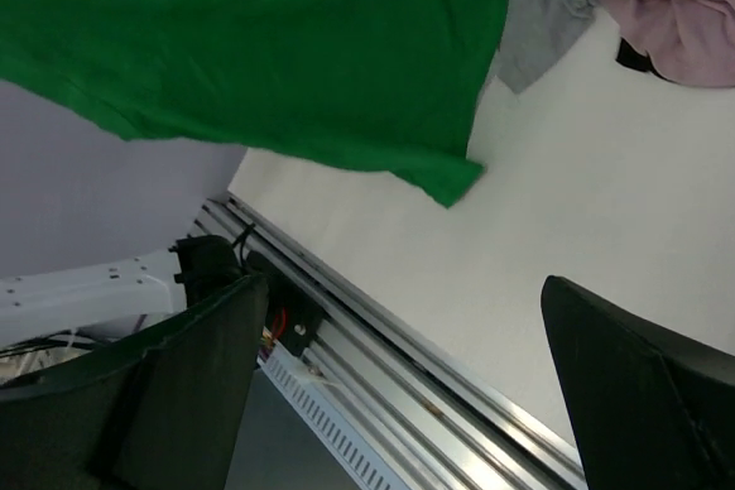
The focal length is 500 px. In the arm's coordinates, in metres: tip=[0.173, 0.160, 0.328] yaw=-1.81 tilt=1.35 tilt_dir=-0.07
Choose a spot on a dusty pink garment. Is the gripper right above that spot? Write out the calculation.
Dusty pink garment: at (705, 10)
Where the gripper would land: (653, 377)
Error right in the picture ≈ 0.108 m
Error up in the picture ≈ 0.299 m
Picture right, in the arm's axes = (cos(yaw), sin(yaw)) = (cos(-1.81), sin(-1.81)) = (-0.237, -0.972)
Picture up, in the arm's axes = (-sin(yaw), cos(yaw)) = (0.972, -0.237)
Move = error right * picture right + error up * picture up = 0.108 * (-0.237, -0.972) + 0.299 * (0.972, -0.237) = (0.265, -0.176) m
Target = tip + move = (0.173, 0.160) + (0.265, -0.176) = (0.438, -0.016) m
Distance to move = sqrt(0.265^2 + (-0.176)^2) = 0.318 m
Lined up (within 0.02 m)? 0.318 >= 0.02, so no
